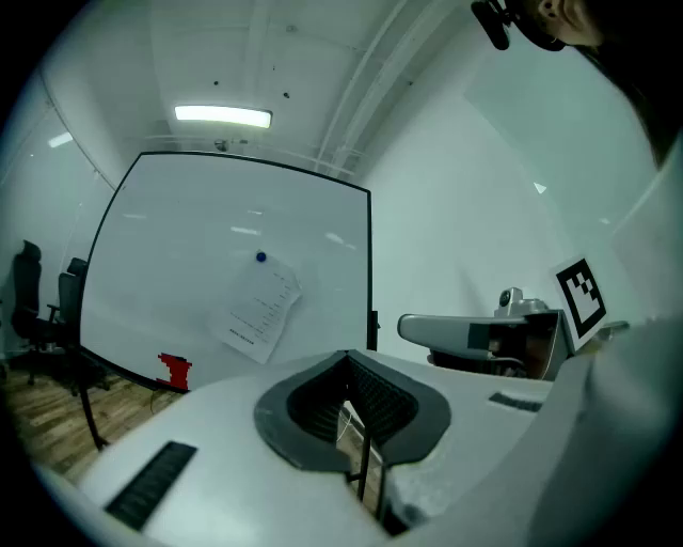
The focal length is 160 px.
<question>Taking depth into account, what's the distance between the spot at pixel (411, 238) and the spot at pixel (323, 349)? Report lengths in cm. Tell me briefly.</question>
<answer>94 cm</answer>
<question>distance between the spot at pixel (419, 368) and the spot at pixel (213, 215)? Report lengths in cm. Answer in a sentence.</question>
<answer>I get 68 cm.</answer>
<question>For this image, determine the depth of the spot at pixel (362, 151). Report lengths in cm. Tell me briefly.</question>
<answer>Roughly 214 cm.</answer>
